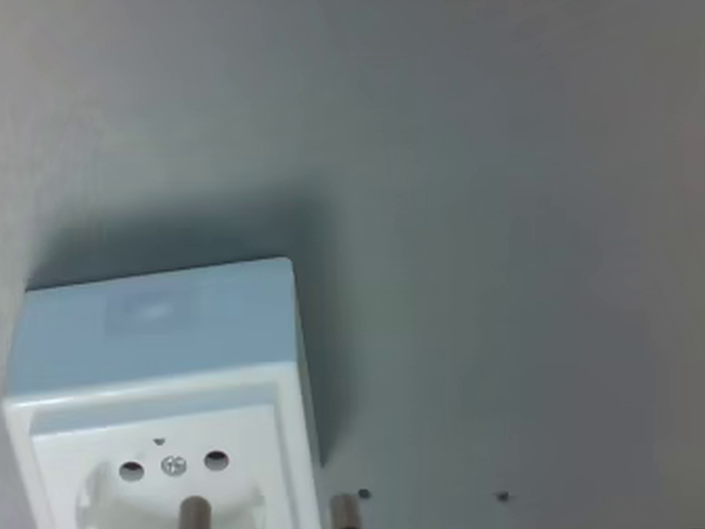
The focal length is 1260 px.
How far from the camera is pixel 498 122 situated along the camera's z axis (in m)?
0.279

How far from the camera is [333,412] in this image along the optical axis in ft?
1.020

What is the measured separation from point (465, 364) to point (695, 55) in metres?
0.086

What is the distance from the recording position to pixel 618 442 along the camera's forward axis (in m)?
0.323

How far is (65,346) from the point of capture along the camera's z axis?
26.7 centimetres

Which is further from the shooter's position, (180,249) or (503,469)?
(503,469)

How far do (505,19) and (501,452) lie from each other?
0.362ft

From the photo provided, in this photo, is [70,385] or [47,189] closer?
[70,385]

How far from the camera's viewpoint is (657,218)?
294mm

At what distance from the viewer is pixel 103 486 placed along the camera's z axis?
0.271 meters

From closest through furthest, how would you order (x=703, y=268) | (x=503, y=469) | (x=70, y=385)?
(x=70, y=385) → (x=703, y=268) → (x=503, y=469)

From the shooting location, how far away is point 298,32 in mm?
266

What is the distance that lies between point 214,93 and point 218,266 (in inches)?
1.62

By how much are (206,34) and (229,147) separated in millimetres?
25

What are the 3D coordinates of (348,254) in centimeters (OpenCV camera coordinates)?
(-0.1, -0.2, 29.1)

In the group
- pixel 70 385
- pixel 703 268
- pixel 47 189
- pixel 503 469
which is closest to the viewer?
pixel 70 385

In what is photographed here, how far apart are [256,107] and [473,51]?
0.152ft

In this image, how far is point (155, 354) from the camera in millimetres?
260

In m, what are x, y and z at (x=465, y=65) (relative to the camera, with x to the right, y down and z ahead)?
(0.023, -0.041, 0.273)

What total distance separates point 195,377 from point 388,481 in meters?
0.087

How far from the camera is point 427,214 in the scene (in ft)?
0.945

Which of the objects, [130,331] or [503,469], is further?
[503,469]

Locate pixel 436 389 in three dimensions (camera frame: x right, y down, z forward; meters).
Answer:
(0.020, 0.030, 0.311)
